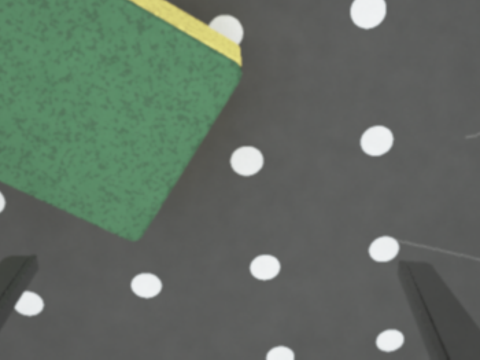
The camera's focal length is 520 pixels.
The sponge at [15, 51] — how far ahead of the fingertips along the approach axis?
1.6 cm

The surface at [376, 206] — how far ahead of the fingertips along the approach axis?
5.4 cm

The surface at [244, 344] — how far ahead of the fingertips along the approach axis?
5.2 cm

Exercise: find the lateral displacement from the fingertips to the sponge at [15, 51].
5.5 cm to the left

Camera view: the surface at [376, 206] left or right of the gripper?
Right

